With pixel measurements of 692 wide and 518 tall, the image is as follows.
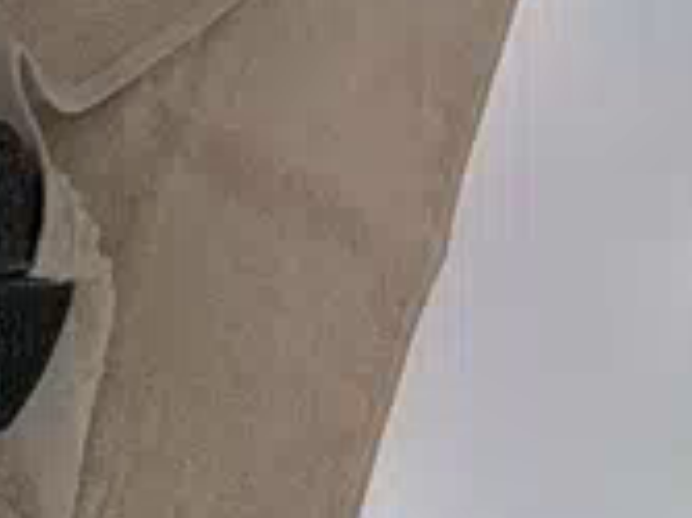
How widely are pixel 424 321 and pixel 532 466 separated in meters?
0.109

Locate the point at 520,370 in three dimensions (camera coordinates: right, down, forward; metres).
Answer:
(0.093, 0.060, 0.479)

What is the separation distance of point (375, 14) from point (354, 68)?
3.2 cm

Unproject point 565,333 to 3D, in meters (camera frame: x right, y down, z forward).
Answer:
(0.125, 0.042, 0.508)

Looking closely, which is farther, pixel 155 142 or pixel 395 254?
pixel 395 254

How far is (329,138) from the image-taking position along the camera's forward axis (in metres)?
0.409

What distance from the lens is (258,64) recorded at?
0.389 m

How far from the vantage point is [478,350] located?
460mm

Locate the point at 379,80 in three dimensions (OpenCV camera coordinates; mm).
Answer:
(16, -85, 430)

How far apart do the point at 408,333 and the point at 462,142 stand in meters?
0.106

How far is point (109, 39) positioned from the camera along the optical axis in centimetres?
34.6

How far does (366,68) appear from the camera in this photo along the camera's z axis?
0.427 metres

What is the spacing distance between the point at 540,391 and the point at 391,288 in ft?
0.403

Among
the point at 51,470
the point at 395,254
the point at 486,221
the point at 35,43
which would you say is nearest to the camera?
the point at 51,470

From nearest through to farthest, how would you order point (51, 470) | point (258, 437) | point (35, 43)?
point (51, 470), point (35, 43), point (258, 437)

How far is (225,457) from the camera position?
360 millimetres

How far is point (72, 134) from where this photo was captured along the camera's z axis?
33.4 cm

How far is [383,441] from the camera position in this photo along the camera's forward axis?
41.5 cm

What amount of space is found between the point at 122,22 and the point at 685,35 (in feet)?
1.402

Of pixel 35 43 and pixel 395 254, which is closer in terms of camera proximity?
pixel 35 43

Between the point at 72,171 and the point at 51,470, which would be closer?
the point at 51,470

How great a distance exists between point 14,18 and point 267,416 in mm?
180

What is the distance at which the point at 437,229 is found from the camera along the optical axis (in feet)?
1.459
